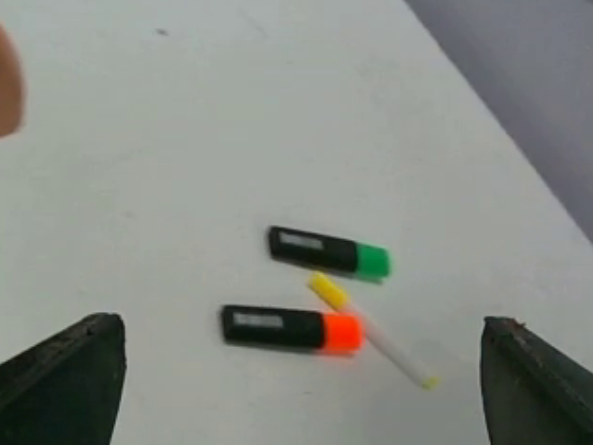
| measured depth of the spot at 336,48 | 74.4 cm |
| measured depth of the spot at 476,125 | 82.2 cm |
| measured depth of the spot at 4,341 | 39.4 cm |
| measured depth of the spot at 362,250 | 57.0 cm |
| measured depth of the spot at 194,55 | 60.9 cm |
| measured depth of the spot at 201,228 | 51.4 cm |
